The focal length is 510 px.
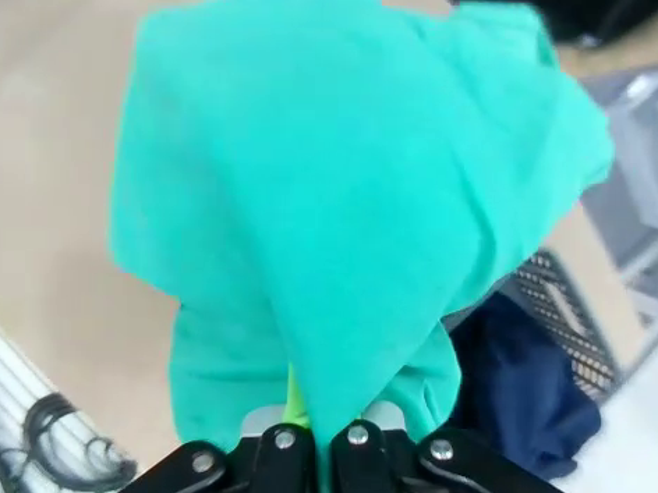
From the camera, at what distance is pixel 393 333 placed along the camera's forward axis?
123 millimetres

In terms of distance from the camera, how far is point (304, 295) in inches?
4.76

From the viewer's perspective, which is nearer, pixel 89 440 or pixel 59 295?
pixel 59 295

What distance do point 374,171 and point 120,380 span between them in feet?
1.552

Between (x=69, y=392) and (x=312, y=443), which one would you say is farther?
(x=69, y=392)

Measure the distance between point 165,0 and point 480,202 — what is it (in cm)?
44.3

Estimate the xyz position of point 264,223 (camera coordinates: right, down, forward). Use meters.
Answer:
(-0.016, -0.006, 0.123)

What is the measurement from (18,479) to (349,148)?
2.604 ft

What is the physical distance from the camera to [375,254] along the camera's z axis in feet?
0.407

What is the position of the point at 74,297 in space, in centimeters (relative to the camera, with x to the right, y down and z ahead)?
(-26.3, 5.1, 48.0)

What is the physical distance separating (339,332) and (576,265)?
56.0 cm

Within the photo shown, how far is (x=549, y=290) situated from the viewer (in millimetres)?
497

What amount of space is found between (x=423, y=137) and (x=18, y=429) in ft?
2.465

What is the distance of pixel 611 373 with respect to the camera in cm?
49.0

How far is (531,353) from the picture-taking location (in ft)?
1.473

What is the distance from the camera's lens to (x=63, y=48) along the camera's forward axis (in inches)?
17.08

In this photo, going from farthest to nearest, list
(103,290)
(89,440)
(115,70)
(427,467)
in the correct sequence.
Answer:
(89,440) → (103,290) → (115,70) → (427,467)

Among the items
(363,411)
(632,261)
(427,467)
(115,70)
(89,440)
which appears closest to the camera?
(427,467)

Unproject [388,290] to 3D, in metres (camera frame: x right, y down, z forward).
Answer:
(0.014, 0.011, 0.123)

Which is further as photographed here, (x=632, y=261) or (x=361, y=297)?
(x=632, y=261)

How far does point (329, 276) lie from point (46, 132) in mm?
446

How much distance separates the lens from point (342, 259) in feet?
0.404

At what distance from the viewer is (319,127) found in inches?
5.09
